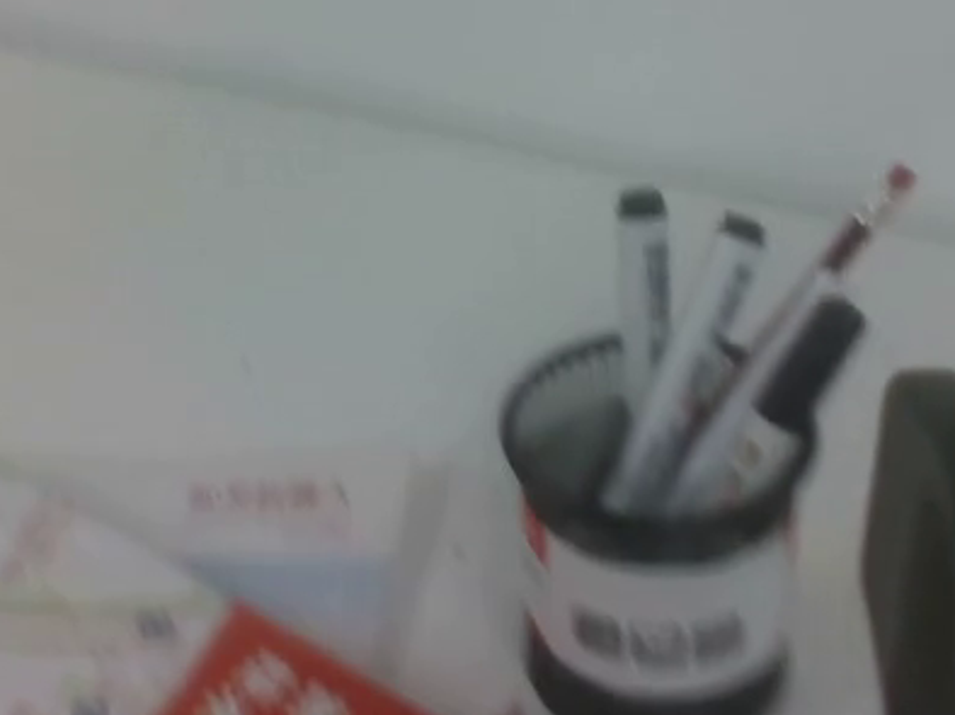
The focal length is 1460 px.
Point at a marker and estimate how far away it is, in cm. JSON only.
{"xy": [692, 364], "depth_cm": 41.8}
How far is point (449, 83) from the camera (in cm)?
76.1
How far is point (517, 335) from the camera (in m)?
0.65
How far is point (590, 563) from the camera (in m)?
0.42
